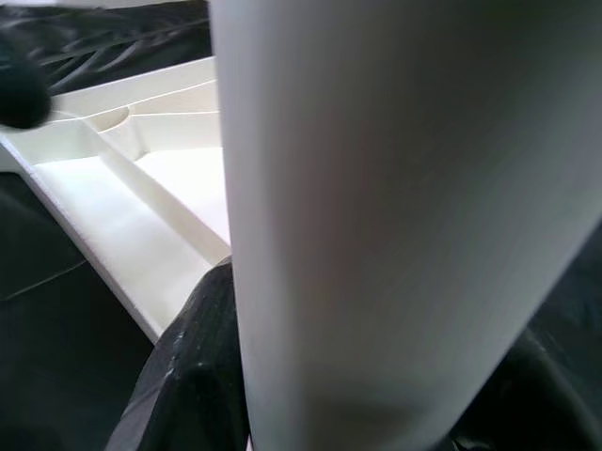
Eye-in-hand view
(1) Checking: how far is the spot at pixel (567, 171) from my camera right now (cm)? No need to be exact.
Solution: 5 centimetres.
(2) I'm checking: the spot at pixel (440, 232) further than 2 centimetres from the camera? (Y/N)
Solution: Y.
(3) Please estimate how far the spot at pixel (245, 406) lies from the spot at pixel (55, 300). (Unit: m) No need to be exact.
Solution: 0.16 metres.
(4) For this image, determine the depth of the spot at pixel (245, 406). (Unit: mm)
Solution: 64 millimetres.
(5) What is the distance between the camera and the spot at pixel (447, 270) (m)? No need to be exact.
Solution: 0.05 metres.
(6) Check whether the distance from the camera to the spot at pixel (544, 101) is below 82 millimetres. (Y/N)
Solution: Y.
